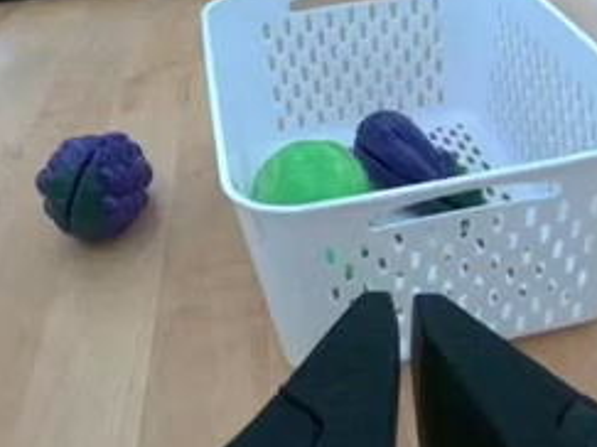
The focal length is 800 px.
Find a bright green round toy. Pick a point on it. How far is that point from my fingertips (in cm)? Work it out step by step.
Where the fingertips would meet: pixel (409, 335), depth: about 11.0 cm
Bright green round toy: pixel (310, 173), depth: about 31.4 cm
Forward = object depth - fingertip depth = 31.4 - 11.0 = 20.4 cm
Right of the fingertips: about -2.0 cm
Down from the fingertips: about -2.8 cm
Distance = sqrt(forward^2 + right^2 + down^2) = sqrt(20.4^2 + (-2.0)^2 + (-2.8)^2) = 20.7 cm
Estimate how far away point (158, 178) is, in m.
0.41
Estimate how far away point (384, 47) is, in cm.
39.0
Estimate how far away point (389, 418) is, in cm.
7.2
